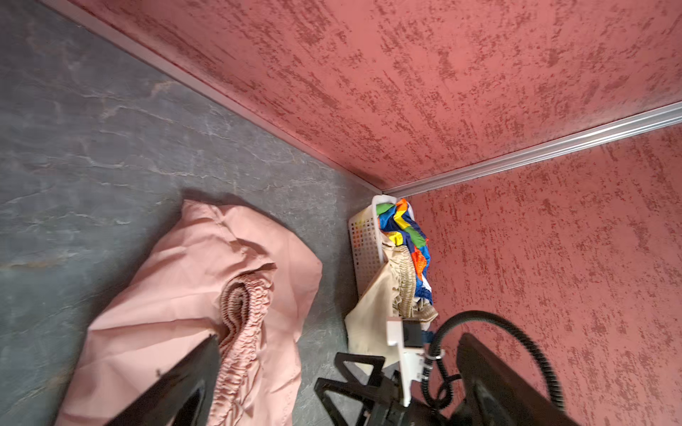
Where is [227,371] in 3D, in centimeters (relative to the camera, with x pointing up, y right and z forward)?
(-17.5, -13.0, 27.9)

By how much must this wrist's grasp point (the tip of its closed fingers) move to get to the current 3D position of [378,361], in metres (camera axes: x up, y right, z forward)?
(-0.168, 0.063, 0.278)

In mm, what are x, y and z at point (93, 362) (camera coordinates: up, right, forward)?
(-128, -221, 216)

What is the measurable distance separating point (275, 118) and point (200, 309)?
1.180 ft

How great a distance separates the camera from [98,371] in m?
0.22

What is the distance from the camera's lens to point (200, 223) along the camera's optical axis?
0.988 ft

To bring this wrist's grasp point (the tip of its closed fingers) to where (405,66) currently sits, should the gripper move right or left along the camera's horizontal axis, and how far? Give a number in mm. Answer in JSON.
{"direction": "right", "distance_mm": 109}

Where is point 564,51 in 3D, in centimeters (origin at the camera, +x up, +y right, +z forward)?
(23.2, 35.1, 37.1)

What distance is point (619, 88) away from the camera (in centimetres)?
45.9

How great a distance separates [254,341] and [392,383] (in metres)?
0.19

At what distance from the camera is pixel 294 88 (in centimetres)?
42.2

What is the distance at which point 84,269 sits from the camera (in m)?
0.24

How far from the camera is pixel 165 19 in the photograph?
0.31m

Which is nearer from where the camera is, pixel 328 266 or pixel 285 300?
pixel 285 300

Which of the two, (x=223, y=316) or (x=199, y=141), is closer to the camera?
(x=223, y=316)

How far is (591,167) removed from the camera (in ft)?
1.99

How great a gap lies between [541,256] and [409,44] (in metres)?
0.62

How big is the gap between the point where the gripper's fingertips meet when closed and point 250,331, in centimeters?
24.2

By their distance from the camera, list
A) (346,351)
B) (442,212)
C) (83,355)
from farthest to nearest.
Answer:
(442,212), (346,351), (83,355)

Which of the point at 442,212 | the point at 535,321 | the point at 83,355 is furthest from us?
the point at 442,212

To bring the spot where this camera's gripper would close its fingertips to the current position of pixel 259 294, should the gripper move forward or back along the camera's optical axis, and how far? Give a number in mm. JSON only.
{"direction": "forward", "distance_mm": 219}

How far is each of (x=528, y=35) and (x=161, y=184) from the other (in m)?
0.54

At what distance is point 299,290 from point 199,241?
202 millimetres

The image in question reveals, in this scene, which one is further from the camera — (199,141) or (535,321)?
(535,321)

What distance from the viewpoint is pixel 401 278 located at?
23.81 inches

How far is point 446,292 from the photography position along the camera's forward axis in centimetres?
75.0

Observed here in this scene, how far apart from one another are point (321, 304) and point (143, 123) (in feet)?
1.36
